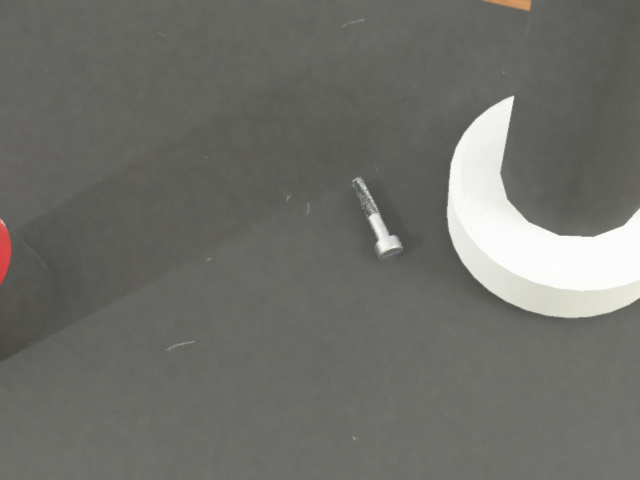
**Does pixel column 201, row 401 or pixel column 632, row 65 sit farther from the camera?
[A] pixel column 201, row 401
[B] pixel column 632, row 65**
[A] pixel column 201, row 401

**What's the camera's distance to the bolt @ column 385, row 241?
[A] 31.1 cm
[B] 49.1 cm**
[A] 31.1 cm

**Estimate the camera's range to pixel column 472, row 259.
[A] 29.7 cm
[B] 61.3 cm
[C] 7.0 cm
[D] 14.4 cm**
[A] 29.7 cm

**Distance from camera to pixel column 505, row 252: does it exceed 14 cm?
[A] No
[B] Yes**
[B] Yes

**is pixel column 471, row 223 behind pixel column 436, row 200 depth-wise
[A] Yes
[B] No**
[B] No

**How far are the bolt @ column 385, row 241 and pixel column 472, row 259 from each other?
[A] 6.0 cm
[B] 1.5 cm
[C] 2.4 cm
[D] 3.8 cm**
[D] 3.8 cm

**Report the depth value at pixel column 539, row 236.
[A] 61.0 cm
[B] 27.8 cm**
[B] 27.8 cm

